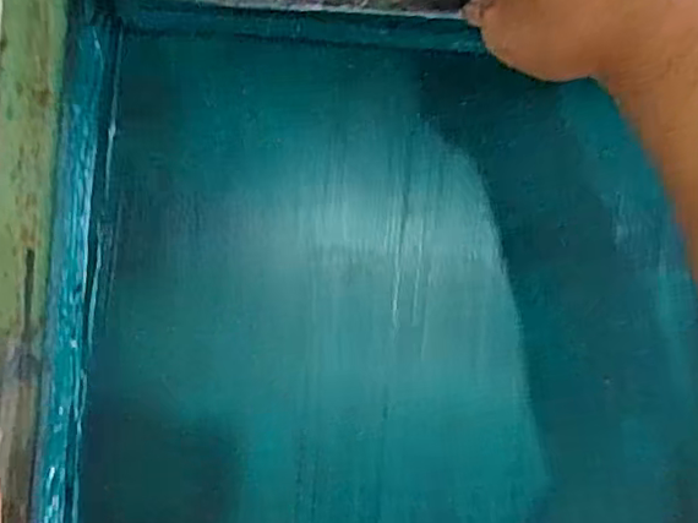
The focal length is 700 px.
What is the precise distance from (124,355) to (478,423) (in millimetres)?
248

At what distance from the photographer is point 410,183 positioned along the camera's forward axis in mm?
501

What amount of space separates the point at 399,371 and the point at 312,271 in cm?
9.2

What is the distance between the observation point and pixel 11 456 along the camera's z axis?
0.40 meters

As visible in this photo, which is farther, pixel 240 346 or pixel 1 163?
pixel 240 346

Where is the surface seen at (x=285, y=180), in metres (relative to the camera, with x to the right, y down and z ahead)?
(-0.045, -0.054, 0.492)

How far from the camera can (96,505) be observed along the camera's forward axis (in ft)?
1.43

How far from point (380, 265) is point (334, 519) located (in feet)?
0.58

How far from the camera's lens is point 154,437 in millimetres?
451

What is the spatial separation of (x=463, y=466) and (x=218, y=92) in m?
0.31

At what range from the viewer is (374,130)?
1.632ft

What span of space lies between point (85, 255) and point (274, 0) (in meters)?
0.20

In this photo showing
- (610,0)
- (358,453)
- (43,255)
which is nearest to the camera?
(610,0)

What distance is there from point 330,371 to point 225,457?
0.299 feet

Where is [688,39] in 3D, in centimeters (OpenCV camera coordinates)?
(14.9, -9.6, 33.2)

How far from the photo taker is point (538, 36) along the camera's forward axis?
0.38 meters

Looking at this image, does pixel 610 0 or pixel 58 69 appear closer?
pixel 610 0

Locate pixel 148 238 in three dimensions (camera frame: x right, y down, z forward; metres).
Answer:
(-0.137, -0.014, 0.478)

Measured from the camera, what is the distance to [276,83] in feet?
1.62

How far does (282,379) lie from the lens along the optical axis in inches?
18.59

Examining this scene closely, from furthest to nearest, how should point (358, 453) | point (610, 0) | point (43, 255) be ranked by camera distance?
point (358, 453) → point (43, 255) → point (610, 0)

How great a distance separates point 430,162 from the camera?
1.653ft

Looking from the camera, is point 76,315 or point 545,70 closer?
point 545,70
